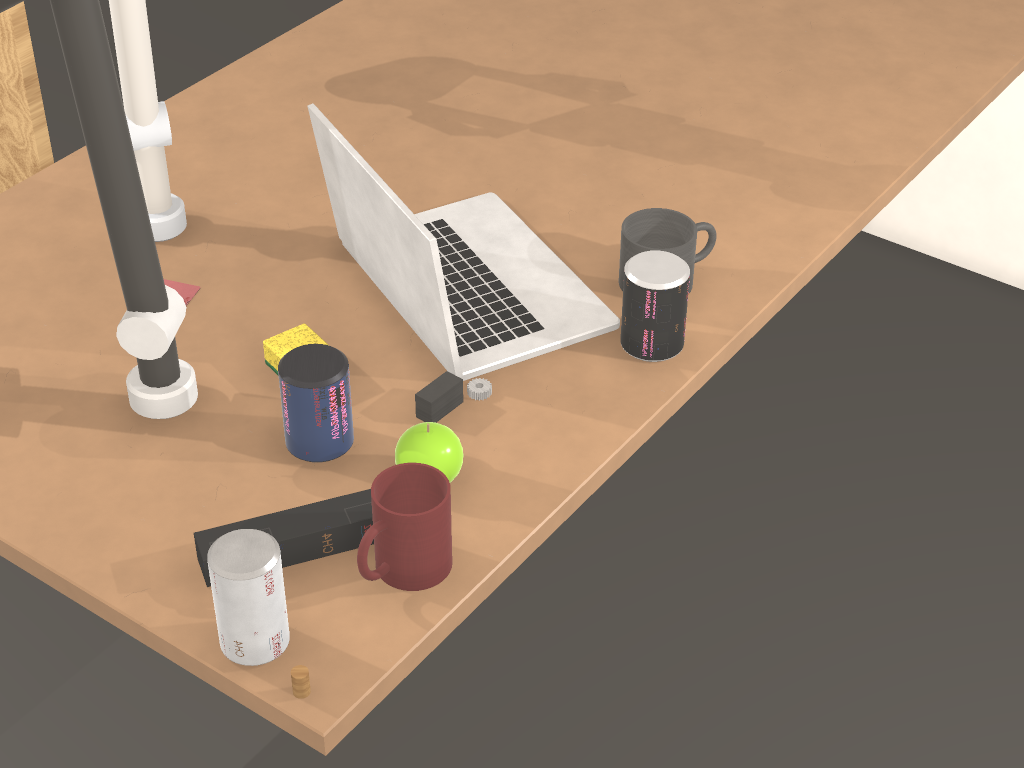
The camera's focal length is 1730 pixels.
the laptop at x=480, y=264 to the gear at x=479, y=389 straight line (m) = 0.24
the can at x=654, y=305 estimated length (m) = 0.13
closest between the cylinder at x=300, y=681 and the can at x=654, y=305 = cylinder
